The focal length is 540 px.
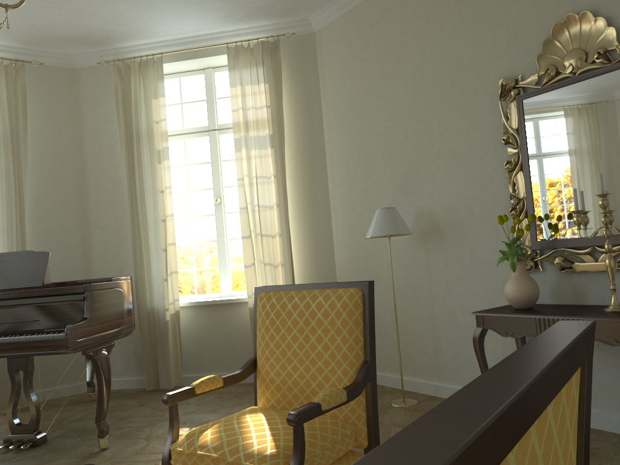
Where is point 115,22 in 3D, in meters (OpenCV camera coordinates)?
(-1.85, -2.00, 5.13)

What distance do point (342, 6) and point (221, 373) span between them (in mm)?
3799

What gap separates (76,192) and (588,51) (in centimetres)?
496

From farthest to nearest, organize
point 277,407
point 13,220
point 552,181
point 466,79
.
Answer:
point 13,220, point 466,79, point 552,181, point 277,407

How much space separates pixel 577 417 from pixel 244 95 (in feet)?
16.6

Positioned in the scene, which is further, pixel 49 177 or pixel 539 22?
pixel 49 177

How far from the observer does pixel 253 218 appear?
17.6 ft

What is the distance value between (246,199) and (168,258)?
39.2 inches

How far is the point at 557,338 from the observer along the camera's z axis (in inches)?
24.1

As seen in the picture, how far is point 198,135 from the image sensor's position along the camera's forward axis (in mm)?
5952

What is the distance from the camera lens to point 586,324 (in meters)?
0.69

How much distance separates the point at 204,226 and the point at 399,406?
2.92 metres

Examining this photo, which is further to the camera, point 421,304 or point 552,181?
point 421,304

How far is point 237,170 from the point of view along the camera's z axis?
5372 millimetres

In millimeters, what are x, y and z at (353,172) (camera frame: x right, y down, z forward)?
(416, -570, 5084)

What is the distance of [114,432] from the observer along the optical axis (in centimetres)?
413

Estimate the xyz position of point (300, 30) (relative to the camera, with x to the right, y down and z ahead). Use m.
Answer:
(-0.10, -2.06, 5.48)

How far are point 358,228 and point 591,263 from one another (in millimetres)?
2190

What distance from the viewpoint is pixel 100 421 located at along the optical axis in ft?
12.3

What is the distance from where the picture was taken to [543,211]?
3.51 m

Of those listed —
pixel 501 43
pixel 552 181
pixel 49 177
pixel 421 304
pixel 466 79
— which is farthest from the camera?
pixel 49 177

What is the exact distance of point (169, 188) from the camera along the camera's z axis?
548cm

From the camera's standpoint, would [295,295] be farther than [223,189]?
No
